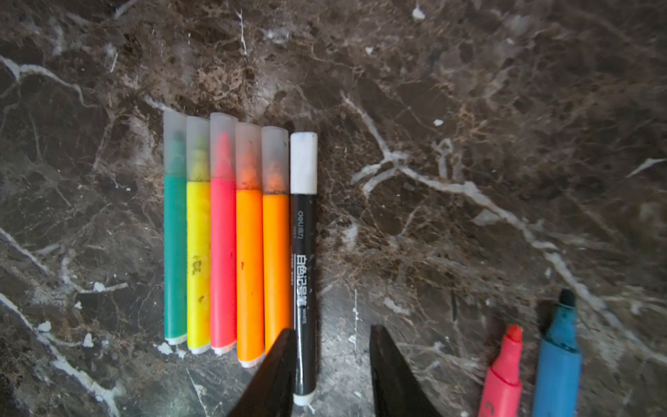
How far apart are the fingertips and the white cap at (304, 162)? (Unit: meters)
Approximately 0.082 meters.
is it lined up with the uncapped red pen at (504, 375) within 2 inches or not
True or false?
False
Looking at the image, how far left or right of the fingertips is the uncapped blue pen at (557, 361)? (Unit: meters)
It comes to 0.111 meters to the right.
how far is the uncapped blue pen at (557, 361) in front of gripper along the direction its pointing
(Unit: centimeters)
Roughly 1.0 centimeters ahead of the tips.
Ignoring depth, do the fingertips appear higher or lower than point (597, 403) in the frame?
The fingertips are higher in the frame.
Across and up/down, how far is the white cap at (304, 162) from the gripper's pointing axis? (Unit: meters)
The gripper should go 0.017 meters to the left and 0.051 meters up.
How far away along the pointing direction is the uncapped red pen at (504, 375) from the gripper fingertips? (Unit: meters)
I'd say 0.009 meters.
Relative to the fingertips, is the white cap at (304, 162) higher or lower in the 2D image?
The white cap at (304, 162) is higher in the 2D image.
